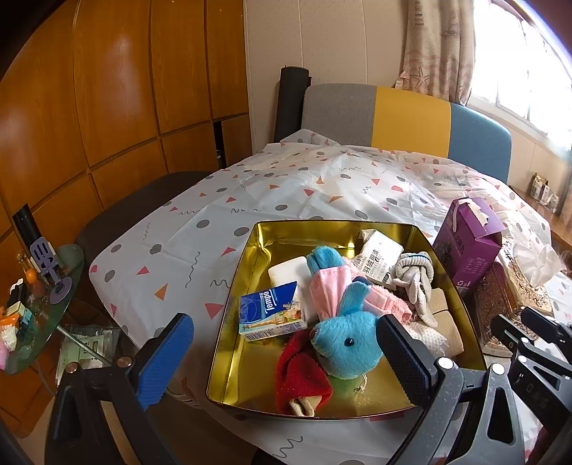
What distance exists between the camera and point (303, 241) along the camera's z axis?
37.4 cm

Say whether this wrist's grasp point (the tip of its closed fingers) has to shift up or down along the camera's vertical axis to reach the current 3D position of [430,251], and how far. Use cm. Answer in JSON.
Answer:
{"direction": "up", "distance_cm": 3.2}

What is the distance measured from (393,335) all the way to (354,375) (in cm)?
11.2

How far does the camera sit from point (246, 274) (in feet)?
0.985

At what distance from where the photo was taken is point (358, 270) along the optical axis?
0.912ft

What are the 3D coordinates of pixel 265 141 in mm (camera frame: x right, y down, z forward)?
(-131, -787, 1455)

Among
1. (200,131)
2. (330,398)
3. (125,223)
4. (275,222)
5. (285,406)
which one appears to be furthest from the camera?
(200,131)

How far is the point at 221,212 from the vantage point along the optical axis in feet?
1.608

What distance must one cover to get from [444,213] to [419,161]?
18.64 inches

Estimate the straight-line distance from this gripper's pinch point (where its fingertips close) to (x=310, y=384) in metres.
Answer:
0.094

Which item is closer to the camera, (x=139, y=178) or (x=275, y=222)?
(x=275, y=222)

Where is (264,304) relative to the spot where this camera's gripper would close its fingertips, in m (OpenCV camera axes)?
(-0.022, 0.026, 0.109)

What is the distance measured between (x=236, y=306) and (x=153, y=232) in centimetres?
33.9

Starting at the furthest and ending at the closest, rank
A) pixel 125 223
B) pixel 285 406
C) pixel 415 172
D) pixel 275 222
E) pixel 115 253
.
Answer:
1. pixel 415 172
2. pixel 125 223
3. pixel 115 253
4. pixel 275 222
5. pixel 285 406

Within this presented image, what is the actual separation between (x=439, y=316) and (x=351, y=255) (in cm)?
17.8

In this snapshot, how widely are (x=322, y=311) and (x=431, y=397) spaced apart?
0.162 metres

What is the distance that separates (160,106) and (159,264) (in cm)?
87.0

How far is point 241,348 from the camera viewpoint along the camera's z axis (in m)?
0.237

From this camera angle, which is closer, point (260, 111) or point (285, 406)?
point (285, 406)

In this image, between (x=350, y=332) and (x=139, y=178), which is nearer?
(x=350, y=332)

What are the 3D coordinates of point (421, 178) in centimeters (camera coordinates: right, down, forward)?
(54.2, -28.3, 71.1)

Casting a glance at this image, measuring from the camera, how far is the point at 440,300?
22.6 centimetres

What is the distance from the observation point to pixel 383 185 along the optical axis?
0.548m

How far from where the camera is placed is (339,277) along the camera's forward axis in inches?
8.68

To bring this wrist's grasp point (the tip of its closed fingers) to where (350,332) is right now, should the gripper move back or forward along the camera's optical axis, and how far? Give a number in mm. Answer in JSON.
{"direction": "forward", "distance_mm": 41}

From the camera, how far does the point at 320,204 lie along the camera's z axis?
0.476 m

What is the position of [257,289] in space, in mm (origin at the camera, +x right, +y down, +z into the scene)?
(-38, 56, 310)
